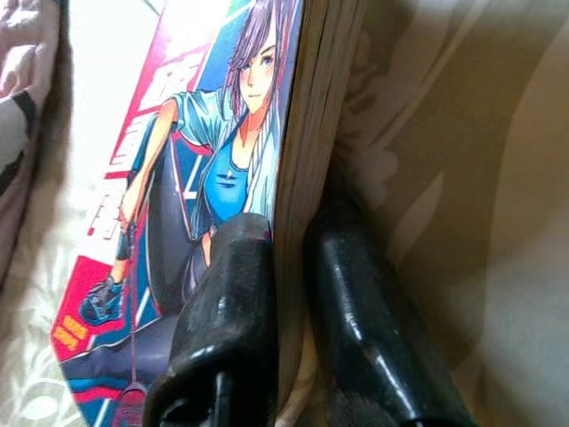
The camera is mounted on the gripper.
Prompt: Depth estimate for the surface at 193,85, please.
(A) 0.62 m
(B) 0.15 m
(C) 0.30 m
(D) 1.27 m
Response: B

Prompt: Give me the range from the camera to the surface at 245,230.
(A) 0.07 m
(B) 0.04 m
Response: A

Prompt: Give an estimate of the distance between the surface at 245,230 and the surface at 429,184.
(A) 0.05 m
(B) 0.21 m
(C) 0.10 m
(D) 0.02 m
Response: A

